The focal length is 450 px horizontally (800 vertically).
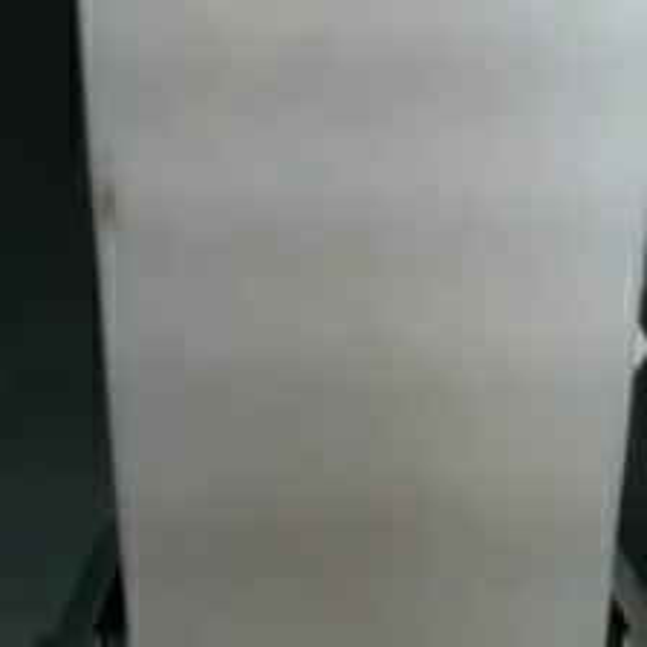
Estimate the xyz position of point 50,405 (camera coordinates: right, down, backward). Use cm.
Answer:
(-13.5, 2.4, -22.2)

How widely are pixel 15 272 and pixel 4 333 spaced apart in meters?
0.02

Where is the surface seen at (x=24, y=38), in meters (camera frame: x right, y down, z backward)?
(-0.130, -0.067, -0.195)

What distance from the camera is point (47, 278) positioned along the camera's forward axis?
21.2 centimetres

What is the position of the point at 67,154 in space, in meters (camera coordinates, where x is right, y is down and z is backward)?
(-0.116, -0.041, -0.204)

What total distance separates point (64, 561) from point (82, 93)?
134mm

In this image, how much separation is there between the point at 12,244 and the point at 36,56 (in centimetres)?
4.9

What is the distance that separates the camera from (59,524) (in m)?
0.23

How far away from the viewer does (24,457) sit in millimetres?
225

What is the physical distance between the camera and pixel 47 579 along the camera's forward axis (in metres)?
0.24

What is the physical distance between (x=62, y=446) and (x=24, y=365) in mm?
28

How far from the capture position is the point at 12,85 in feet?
0.65

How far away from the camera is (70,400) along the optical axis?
22.3 cm

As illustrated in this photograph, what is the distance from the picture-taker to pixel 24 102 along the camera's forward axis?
199 millimetres

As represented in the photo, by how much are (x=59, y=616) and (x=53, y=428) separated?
61mm

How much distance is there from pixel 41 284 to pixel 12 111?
1.75 inches

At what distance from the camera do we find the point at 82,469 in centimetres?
22.9

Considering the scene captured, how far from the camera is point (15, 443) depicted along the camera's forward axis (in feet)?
0.73
